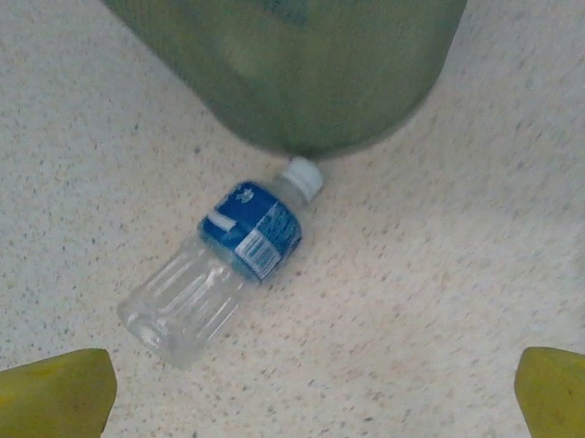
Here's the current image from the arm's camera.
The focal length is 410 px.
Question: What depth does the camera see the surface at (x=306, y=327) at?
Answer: Close to 29.3cm.

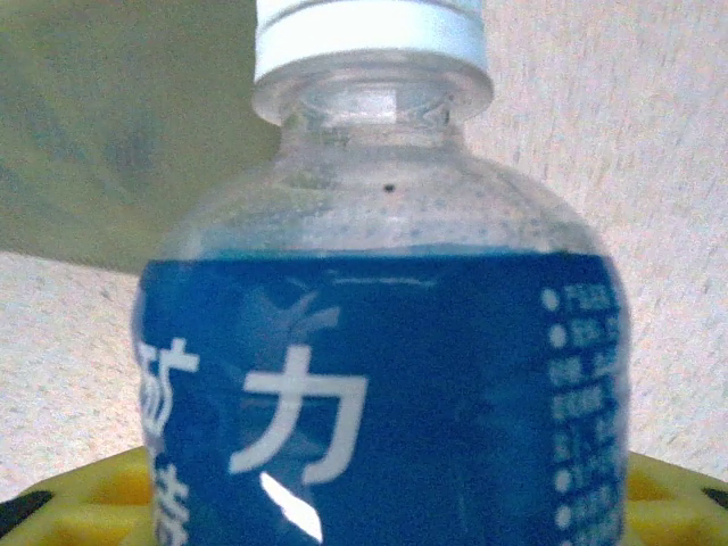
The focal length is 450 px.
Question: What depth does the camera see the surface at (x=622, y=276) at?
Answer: Close to 29.9cm.

